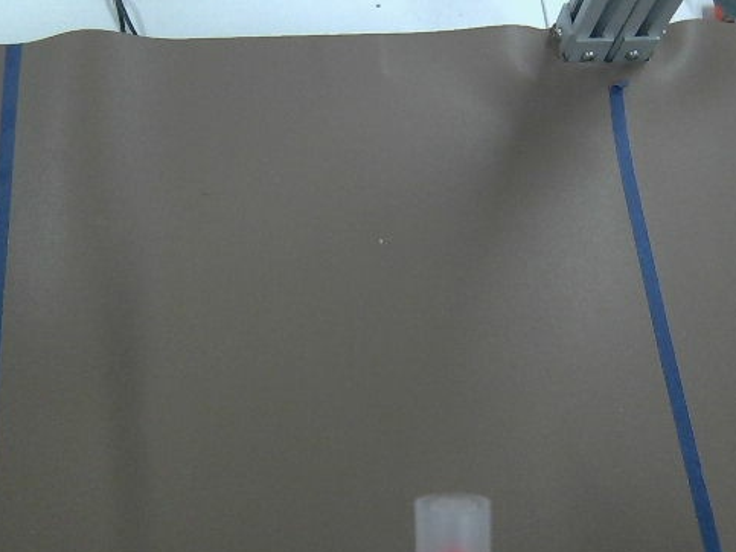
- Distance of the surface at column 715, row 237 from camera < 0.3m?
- Nope.
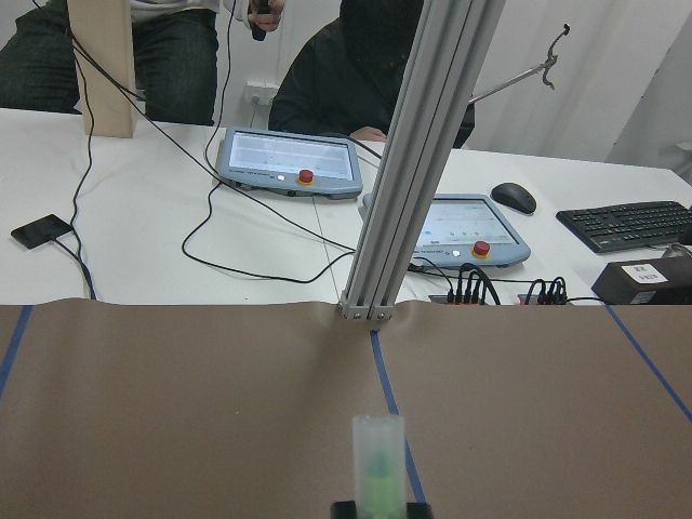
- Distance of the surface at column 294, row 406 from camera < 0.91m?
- Yep.
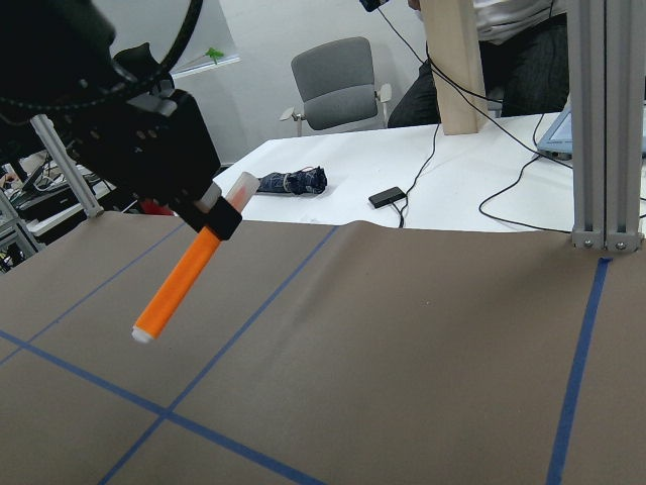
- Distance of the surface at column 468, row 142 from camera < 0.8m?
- Nope.
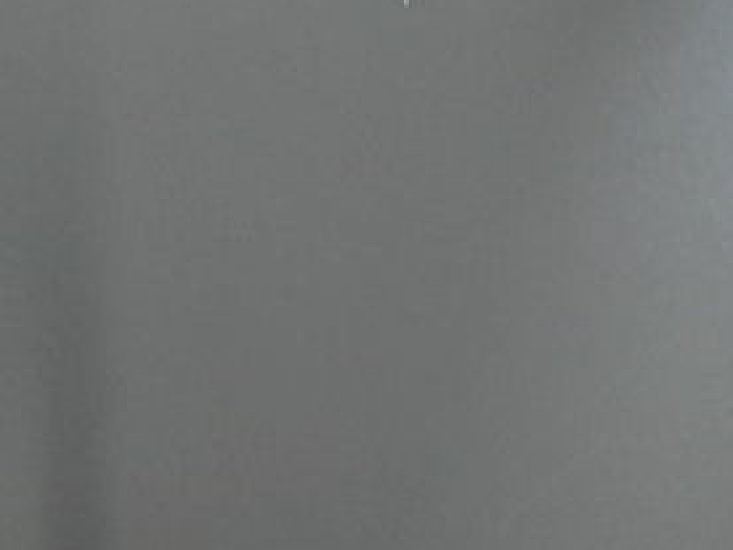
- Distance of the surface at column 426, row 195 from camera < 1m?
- Yep.
